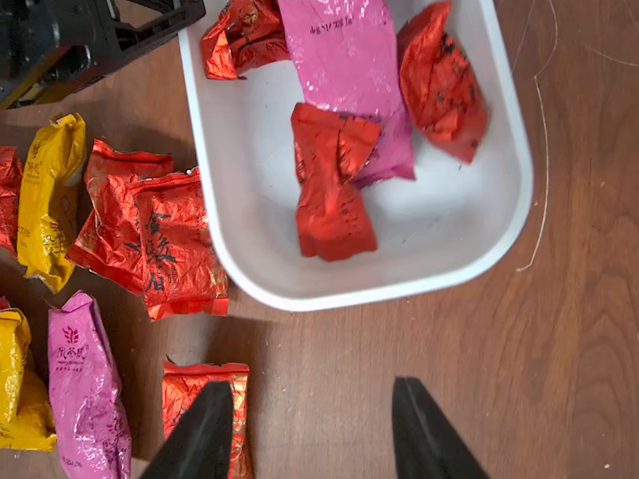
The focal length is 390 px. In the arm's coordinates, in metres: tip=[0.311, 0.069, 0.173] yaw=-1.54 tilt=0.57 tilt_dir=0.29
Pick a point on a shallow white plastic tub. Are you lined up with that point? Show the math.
Shallow white plastic tub: at (447, 221)
Going straight down, the gripper lands at: (353, 308)
Gap right in the image ≈ 0.055 m
Gap up in the image ≈ 0.042 m
Image right, in the arm's axes = (cos(yaw), sin(yaw)) = (cos(-1.54), sin(-1.54)) = (0.031, -1.000)
Image up, in the arm's axes = (-sin(yaw), cos(yaw)) = (1.000, 0.031)
Move = gap right * image right + gap up * image up = 0.055 * (0.031, -1.000) + 0.042 * (1.000, 0.031) = (0.044, -0.054) m
Goal = tip + move = (0.311, 0.069) + (0.044, -0.054) = (0.355, 0.015) m
Length of the move = sqrt(0.044^2 + (-0.054)^2) = 0.070 m
Lined up (within 0.02 m)? 0.070 >= 0.02, so no
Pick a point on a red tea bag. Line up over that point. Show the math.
Red tea bag: at (444, 98)
Going straight down, the gripper lands at: (353, 308)
Gap right in the image ≈ 0.049 m
Gap up in the image ≈ 0.107 m
Image right, in the arm's axes = (cos(yaw), sin(yaw)) = (cos(-1.54), sin(-1.54)) = (0.031, -1.000)
Image up, in the arm's axes = (-sin(yaw), cos(yaw)) = (1.000, 0.031)
Move = gap right * image right + gap up * image up = 0.049 * (0.031, -1.000) + 0.107 * (1.000, 0.031) = (0.109, -0.046) m
Goal = tip + move = (0.311, 0.069) + (0.109, -0.046) = (0.420, 0.023) m
Length of the move = sqrt(0.109^2 + (-0.046)^2) = 0.118 m
Lined up before the move (within 0.02 m)? 0.118 >= 0.02, so no
